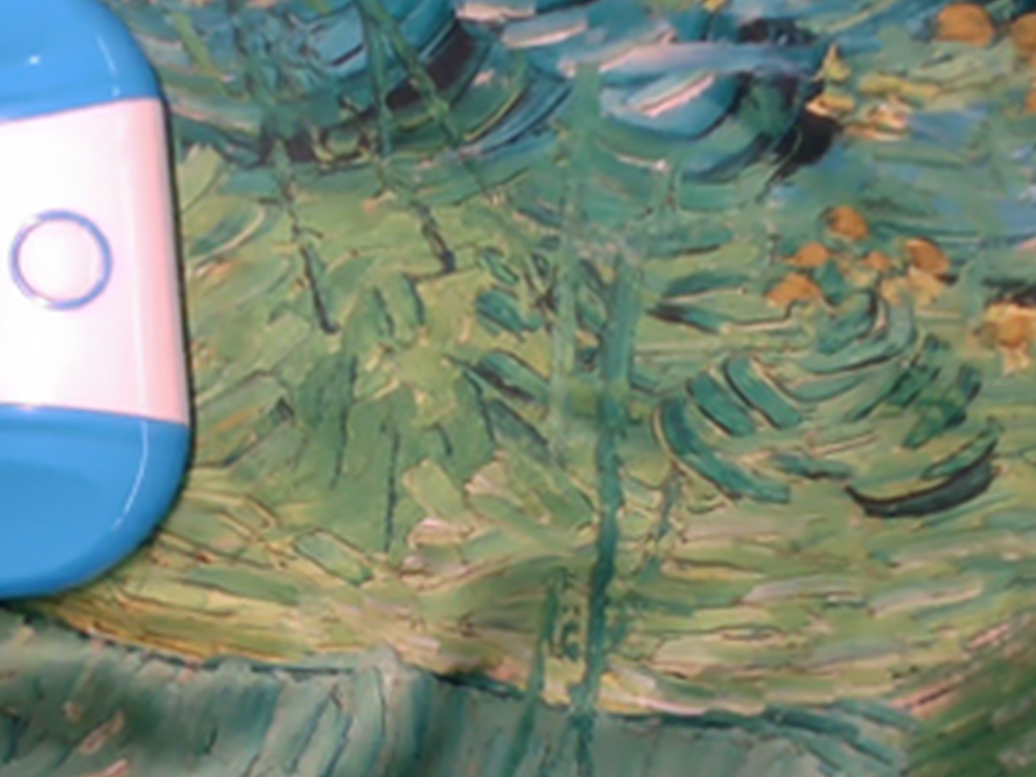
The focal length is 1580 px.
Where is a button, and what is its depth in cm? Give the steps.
Position in the image: (61, 260)
Edges: (15, 260), (110, 260)
Apparent size = 110 − 15 = 95 px
Actual size ≈ 2.4 cm
Depth = focal length × actual size / apparent size = 1580 × 2.4 / 95 = 39.9 cm
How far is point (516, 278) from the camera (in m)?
0.45
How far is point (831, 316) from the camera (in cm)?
45.6
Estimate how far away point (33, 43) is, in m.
0.43
